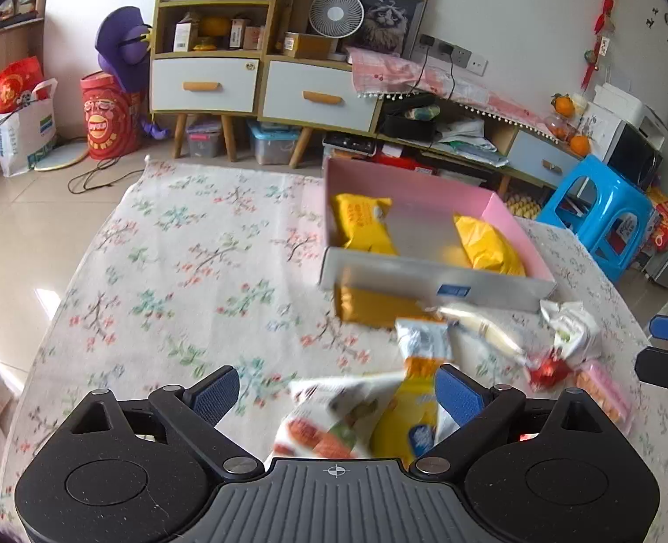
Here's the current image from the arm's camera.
Between the yellow packet located at <408, 420> and the small pink packet located at <602, 393>, which is nearer the lens?
Answer: The yellow packet
Distance from camera to the point at <395, 413>: does it exceed 5.4 inches?
Answer: Yes
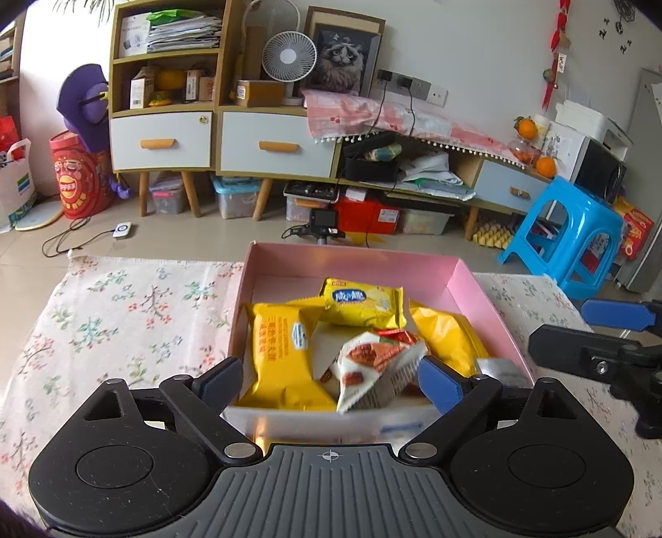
Between the point at <400, 229> and the pink box located at <472, 286>, which is nearer the lens?
Answer: The pink box located at <472, 286>
Distance from camera to the point at <422, 286>: does it exceed 10 inches?
Answer: Yes
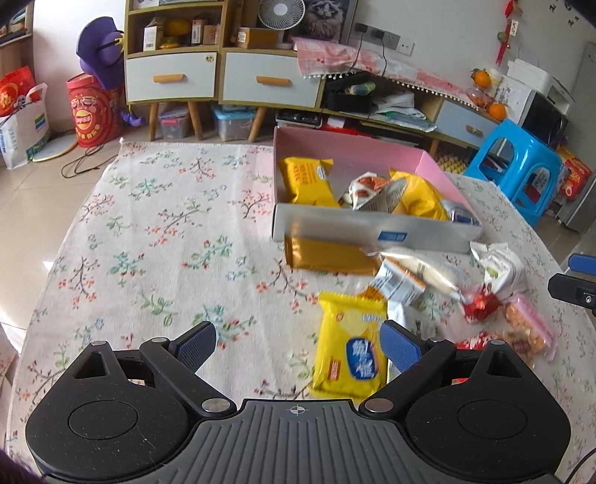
Between the point at <87, 338> and the tablecloth located at <157, 231>, which is nearer the lens?
Answer: The point at <87, 338>
Distance from camera to the box located at <373, 227>: does it exceed 7.1 inches?
Answer: Yes
